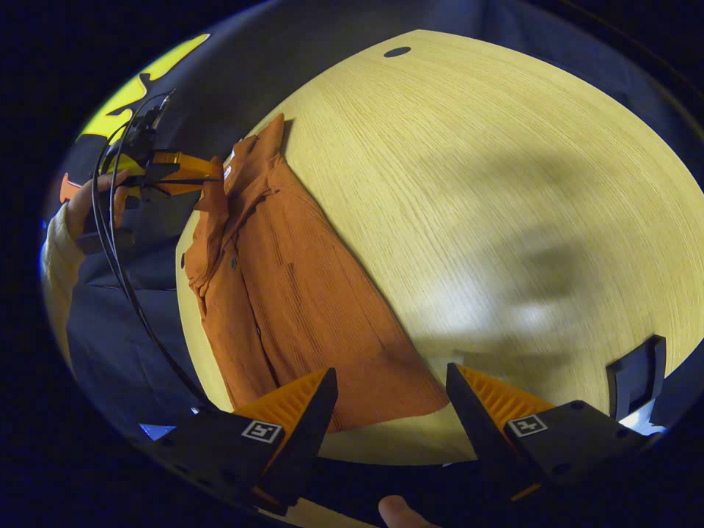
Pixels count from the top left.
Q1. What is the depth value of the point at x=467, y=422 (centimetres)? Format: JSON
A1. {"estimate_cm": 8.2}

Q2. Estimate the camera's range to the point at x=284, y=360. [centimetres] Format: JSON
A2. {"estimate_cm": 26.7}

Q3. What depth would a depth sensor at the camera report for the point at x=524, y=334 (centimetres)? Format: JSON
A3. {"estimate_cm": 12.6}

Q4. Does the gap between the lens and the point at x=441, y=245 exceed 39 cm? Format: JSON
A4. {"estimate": false}

